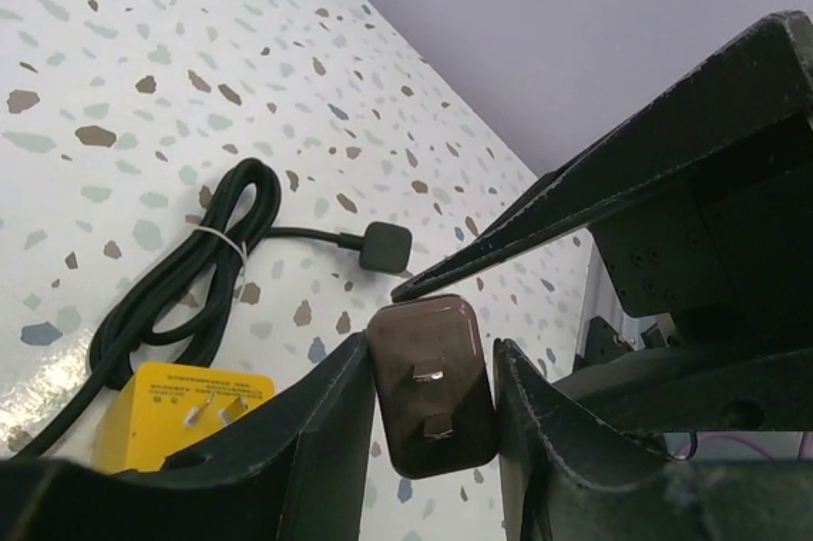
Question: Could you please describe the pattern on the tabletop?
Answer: It has a terrazzo-style pattern of scattered brown, grey-green and blue flecks on white.

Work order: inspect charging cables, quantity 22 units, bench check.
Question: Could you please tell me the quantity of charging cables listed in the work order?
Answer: The work order lists 22 units.

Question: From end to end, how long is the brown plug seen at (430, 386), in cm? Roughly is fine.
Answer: The maximum extent of the brown plug seen at (430, 386) is roughly 4cm.

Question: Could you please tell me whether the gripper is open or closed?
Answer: The gripper is closed around a dark brown object with two prongs.

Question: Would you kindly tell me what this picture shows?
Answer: Dark gripper fingers hold a dark brown block with two metal prongs above a speckled white surface, where a yellow plug and a bundled black cable lie.

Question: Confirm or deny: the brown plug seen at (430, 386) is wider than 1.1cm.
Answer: Yes

